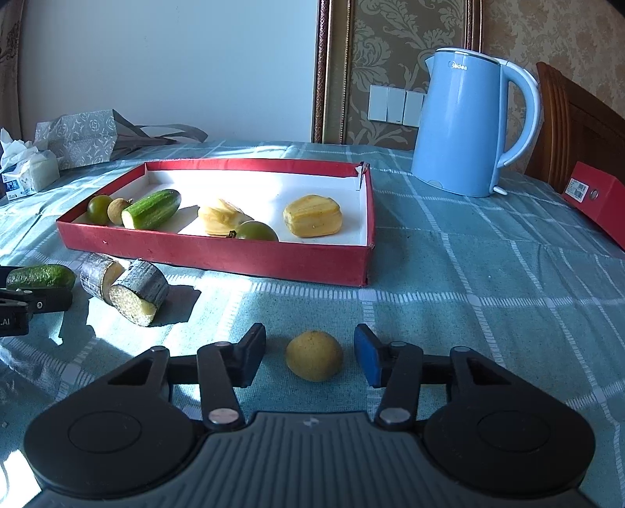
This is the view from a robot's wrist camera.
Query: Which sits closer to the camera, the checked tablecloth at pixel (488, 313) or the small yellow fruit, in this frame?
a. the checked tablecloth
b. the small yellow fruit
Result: b.
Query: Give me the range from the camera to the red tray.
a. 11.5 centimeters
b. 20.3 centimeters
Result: b.
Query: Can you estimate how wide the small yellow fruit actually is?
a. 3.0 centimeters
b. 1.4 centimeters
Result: a.
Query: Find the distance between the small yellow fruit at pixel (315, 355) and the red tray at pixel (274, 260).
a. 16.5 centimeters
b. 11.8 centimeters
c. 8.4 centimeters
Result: c.
